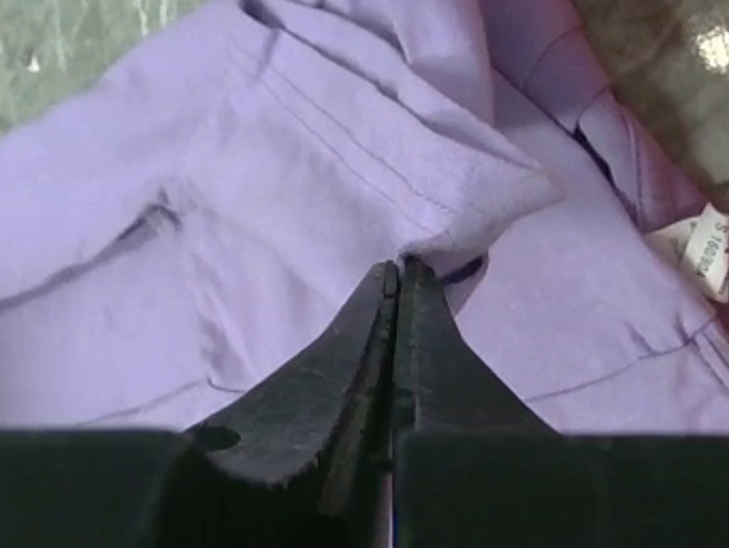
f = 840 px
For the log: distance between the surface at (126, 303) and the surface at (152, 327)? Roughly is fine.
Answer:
20mm
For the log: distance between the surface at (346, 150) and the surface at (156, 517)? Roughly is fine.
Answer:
185mm
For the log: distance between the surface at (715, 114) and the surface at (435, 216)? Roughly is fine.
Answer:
93mm
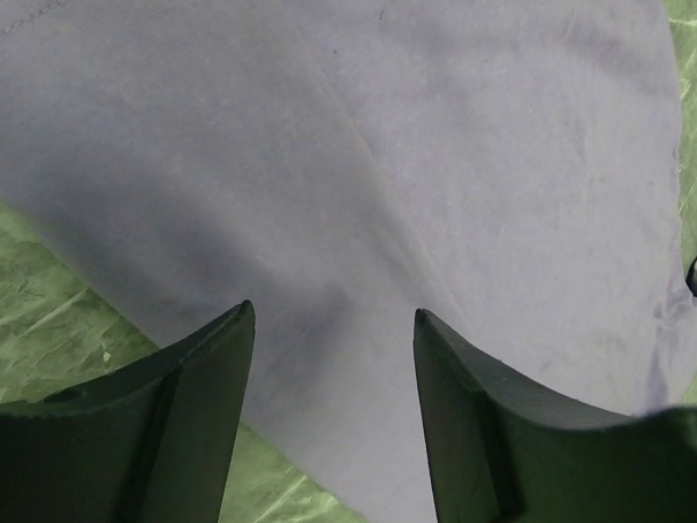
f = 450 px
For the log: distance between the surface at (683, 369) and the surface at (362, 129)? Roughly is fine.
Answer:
554mm
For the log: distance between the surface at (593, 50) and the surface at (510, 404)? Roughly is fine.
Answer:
260mm
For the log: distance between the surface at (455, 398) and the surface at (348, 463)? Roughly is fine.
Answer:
158mm
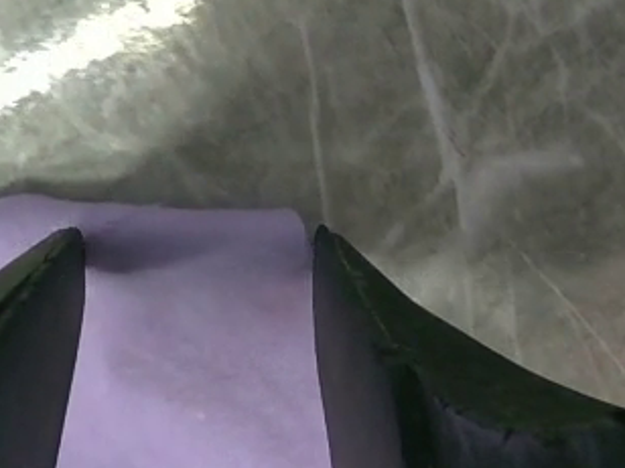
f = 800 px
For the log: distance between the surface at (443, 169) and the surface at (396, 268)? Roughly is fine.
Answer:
22mm
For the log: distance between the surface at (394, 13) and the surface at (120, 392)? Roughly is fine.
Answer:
102mm
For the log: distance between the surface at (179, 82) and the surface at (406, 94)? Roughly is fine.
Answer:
41mm
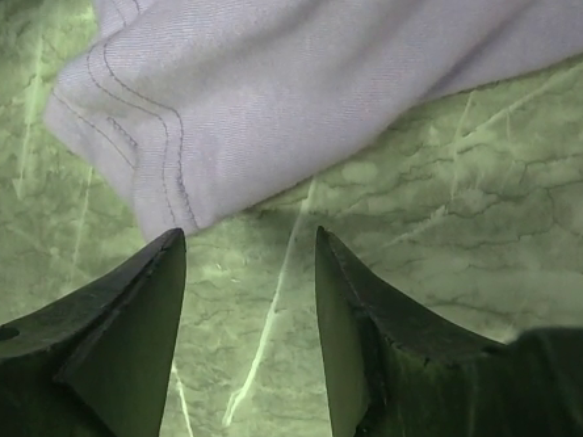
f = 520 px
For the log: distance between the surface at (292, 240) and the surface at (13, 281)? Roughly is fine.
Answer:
124mm
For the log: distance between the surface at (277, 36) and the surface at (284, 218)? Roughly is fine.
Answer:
66mm
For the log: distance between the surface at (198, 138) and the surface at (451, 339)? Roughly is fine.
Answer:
98mm
